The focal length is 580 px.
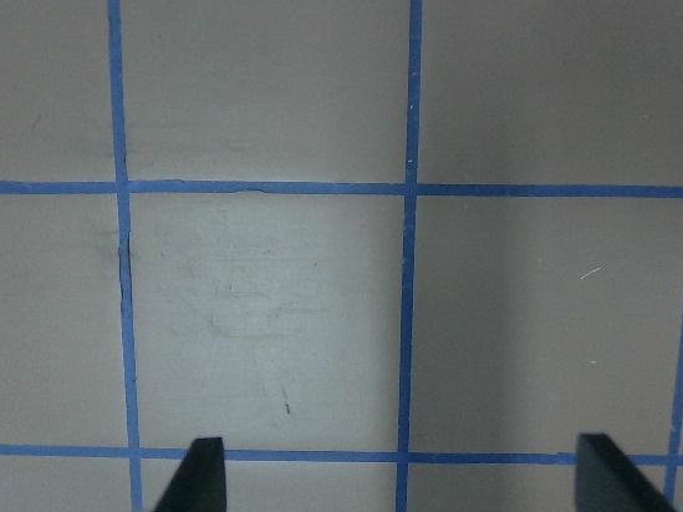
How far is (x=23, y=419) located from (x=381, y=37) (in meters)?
0.454

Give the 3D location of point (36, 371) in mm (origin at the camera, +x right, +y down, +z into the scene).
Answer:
(-268, 102, 514)

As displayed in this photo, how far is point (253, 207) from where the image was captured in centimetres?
48.3

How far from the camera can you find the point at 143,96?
470mm

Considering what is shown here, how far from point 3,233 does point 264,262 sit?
22.3cm

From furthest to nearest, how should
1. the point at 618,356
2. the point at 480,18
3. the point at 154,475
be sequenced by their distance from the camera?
the point at 154,475 > the point at 618,356 > the point at 480,18

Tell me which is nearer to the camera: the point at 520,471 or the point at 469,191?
the point at 469,191

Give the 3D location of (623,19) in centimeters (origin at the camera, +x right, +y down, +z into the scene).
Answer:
(22.5, -18.8, 44.7)

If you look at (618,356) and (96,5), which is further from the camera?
(618,356)

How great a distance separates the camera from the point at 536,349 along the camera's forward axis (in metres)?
0.497

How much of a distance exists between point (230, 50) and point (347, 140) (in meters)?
0.118

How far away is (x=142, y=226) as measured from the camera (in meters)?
0.489

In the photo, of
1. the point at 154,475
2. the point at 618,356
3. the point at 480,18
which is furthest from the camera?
the point at 154,475

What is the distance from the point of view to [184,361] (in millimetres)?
509

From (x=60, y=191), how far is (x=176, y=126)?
0.113 meters

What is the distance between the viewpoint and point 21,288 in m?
0.501

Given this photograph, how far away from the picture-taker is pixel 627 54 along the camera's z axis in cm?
45.2

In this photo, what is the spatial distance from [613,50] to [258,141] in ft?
0.973

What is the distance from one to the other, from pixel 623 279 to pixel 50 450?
0.526 metres

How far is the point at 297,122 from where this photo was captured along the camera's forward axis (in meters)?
0.470

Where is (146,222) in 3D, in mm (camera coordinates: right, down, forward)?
(-165, -28, 488)

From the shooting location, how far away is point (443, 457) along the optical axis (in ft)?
1.698
